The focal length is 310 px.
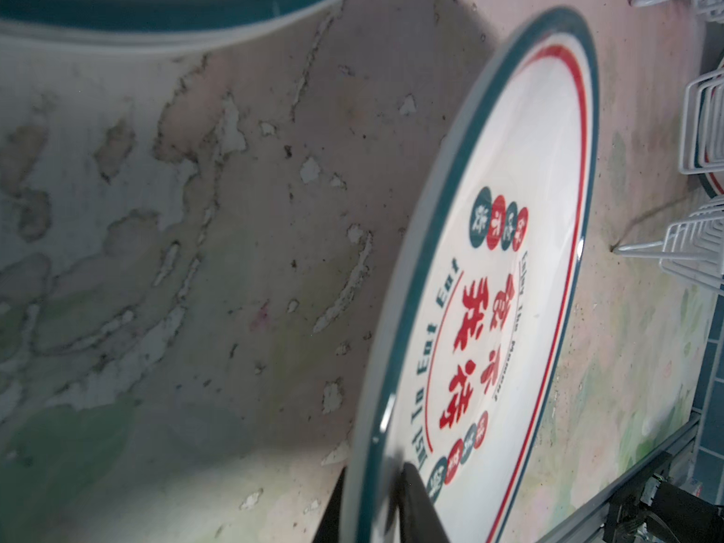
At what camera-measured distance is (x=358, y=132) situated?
0.116 metres

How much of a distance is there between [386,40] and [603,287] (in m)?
0.241

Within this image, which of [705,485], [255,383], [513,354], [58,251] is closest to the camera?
[58,251]

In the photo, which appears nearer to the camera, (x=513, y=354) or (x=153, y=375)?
(x=153, y=375)

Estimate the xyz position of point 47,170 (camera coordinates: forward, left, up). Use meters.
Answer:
(0.076, 0.071, 0.021)

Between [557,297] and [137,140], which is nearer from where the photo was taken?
[137,140]

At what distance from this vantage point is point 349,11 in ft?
0.359

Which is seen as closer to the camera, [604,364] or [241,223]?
[241,223]

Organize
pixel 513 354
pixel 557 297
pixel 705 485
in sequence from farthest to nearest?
pixel 705 485 → pixel 557 297 → pixel 513 354

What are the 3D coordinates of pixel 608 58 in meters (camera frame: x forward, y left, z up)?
(0.204, -0.159, 0.126)

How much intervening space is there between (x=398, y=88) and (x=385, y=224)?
0.047 m

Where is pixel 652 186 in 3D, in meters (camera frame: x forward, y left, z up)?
(0.271, -0.258, 0.070)

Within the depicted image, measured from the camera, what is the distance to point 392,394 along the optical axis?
0.224 feet

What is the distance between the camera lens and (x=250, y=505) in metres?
0.107

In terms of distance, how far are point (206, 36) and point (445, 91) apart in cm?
8.9

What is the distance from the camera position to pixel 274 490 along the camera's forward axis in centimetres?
11.1

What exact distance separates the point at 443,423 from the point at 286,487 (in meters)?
0.063

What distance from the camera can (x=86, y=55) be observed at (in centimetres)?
7.8

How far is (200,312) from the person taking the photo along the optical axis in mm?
94

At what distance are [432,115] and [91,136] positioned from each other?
0.110 meters

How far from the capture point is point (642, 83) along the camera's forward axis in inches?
9.24

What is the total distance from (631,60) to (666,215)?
0.530ft

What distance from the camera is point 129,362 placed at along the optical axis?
0.086 meters
